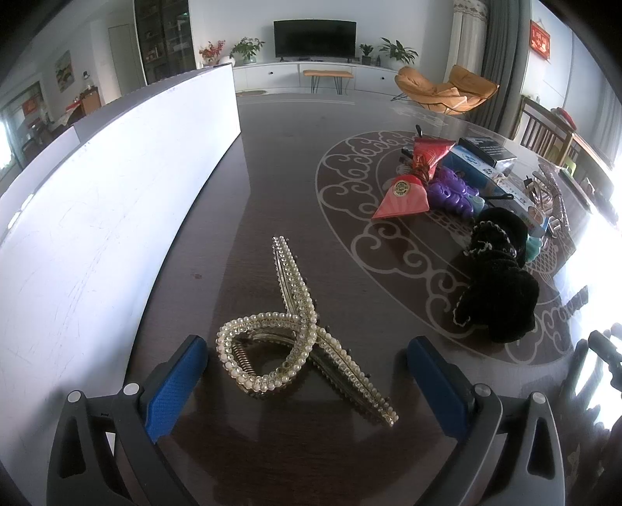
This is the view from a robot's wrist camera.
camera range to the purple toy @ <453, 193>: 6.9 in.
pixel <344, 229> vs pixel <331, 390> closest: Pixel <331, 390>.
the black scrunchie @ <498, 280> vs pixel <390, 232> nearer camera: The black scrunchie @ <498, 280>.
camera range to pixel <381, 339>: 4.8 in.
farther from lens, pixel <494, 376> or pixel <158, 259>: Pixel <158, 259>.
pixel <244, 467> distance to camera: 3.3 in.
